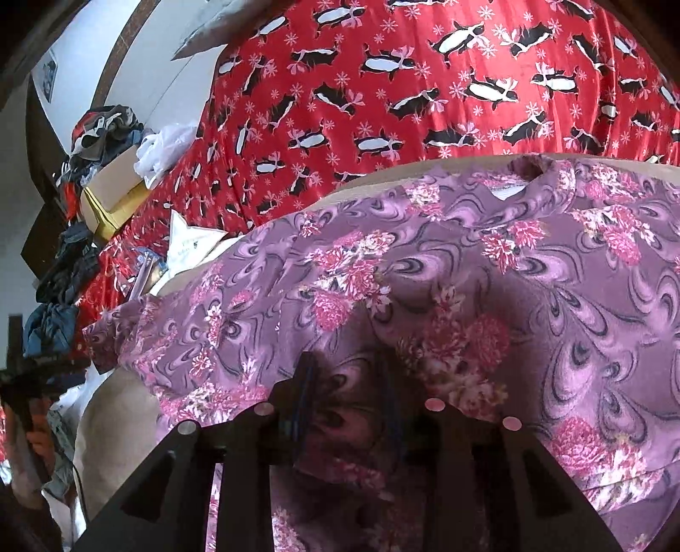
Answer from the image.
farther from camera (the surface at (347, 165) vs the surface at (441, 222)) = surface at (347, 165)
lens-to-surface at (154, 225) distance (centimetres) = 53.9
lens-to-surface at (150, 440) distance (centimetres) = 13.2
the surface at (525, 450)-to-surface at (305, 470) depth gap (centimetres) = 3.7
the surface at (274, 368) observed depth (centimetres) = 12.2
